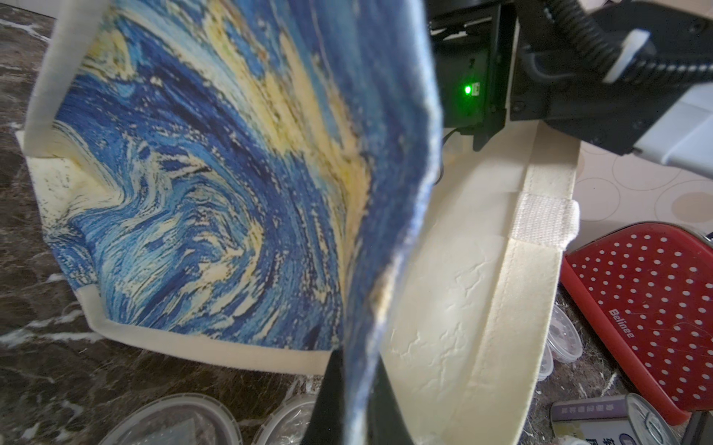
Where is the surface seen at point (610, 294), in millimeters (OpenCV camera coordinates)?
(448, 117, 432)

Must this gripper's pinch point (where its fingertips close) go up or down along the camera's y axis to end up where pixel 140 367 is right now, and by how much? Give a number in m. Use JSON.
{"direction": "down", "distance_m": 0.049}

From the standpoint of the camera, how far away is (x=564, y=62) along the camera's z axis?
0.12 metres

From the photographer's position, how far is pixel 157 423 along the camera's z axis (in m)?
0.17

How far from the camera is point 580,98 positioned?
0.12 metres

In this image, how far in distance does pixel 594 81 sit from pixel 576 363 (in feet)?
1.50

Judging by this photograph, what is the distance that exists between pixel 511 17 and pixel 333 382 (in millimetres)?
190

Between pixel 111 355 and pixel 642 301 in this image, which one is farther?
pixel 642 301

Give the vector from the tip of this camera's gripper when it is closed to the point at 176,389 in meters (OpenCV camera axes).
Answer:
(-0.130, 0.065, 0.087)

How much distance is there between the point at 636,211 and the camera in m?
0.57

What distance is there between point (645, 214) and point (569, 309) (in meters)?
0.31

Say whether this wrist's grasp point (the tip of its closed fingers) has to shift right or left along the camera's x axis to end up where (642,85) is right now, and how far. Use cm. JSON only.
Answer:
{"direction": "right", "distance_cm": 13.3}

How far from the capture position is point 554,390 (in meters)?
0.34

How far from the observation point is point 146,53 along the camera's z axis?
0.08m

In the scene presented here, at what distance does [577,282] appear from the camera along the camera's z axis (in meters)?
0.47

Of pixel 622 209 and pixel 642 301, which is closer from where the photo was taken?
pixel 642 301

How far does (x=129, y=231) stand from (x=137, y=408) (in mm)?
113

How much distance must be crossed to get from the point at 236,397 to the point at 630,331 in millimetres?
591

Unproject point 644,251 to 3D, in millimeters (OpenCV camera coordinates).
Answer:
(474, 44, 404)

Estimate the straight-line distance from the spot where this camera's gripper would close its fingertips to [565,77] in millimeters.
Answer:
160

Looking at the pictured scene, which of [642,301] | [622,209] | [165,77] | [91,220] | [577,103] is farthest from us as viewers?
[622,209]

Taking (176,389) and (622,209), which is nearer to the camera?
(176,389)

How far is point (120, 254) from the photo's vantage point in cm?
17.0

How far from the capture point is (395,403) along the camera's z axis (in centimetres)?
6.7

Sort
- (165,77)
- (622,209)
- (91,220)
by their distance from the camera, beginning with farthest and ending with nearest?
1. (622,209)
2. (91,220)
3. (165,77)

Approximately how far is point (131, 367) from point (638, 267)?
0.67m

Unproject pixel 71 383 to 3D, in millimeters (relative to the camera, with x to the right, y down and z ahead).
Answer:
(-185, 99, 162)
